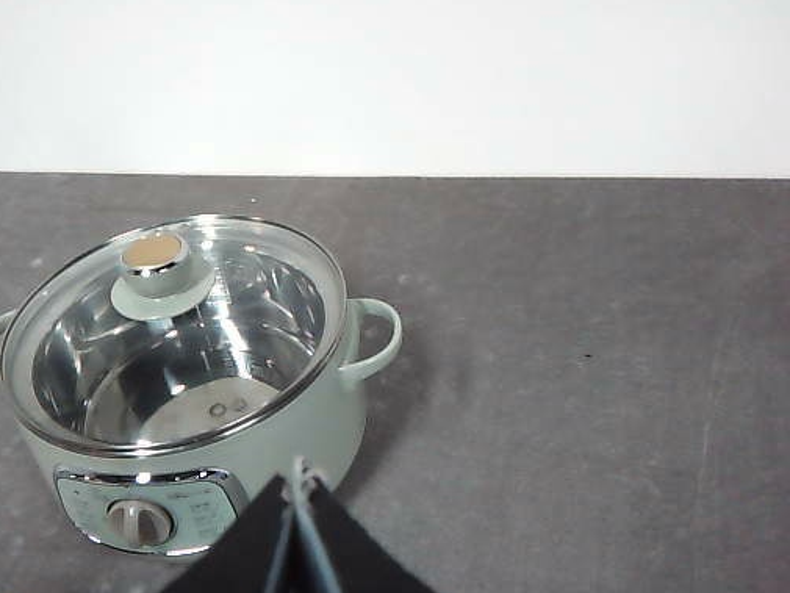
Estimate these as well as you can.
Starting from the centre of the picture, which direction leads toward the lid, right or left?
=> left
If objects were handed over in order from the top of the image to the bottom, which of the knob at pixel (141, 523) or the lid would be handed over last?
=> the knob
